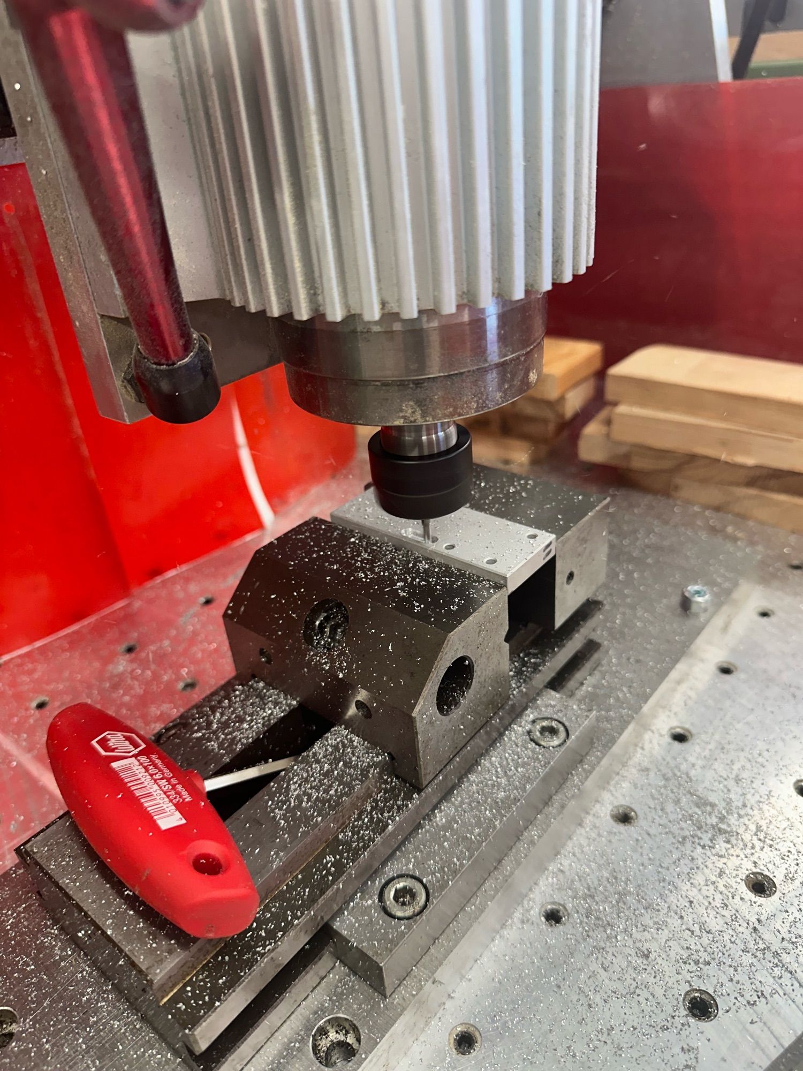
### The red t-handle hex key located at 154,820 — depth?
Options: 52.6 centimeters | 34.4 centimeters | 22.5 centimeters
34.4 centimeters

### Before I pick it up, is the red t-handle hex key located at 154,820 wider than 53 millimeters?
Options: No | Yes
Yes

